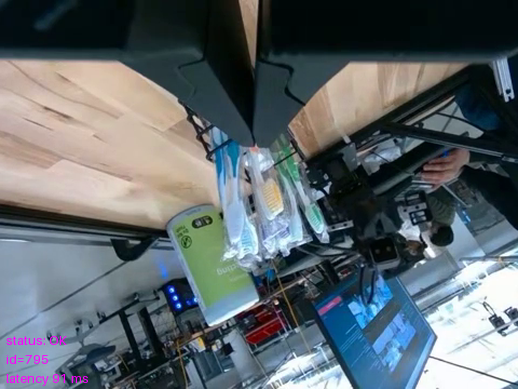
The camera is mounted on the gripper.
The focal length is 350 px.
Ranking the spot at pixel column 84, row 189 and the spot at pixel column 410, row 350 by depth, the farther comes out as the spot at pixel column 410, row 350.
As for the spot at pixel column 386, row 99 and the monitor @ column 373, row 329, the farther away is the monitor @ column 373, row 329.
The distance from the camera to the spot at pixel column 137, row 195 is 0.55 meters.
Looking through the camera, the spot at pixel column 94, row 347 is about 4.89 meters away.
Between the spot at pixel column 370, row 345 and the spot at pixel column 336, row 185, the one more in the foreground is the spot at pixel column 336, row 185.
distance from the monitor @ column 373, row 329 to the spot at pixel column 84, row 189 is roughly 1.02 meters
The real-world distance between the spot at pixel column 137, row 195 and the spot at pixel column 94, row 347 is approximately 5.21 meters.
